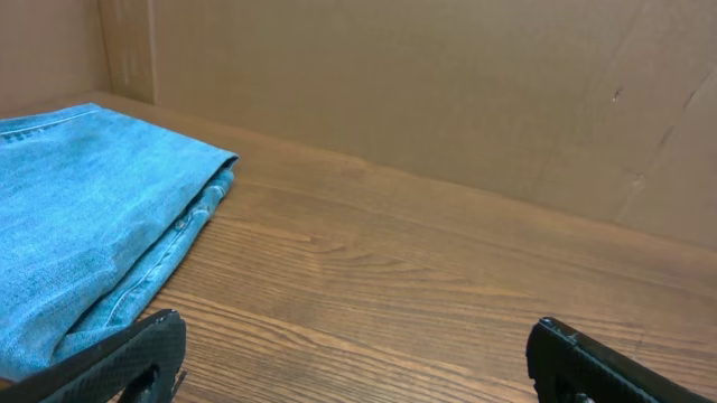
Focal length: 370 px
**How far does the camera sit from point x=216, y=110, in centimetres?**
I'd say 62.6 centimetres.

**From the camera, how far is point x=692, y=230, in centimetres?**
That's 60.4 centimetres.

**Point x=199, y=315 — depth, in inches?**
Around 11.3 inches.

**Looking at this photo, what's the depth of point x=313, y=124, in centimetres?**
Maybe 61.3 centimetres.

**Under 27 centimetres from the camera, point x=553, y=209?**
Nope

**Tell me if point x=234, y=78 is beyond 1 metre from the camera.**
Nope

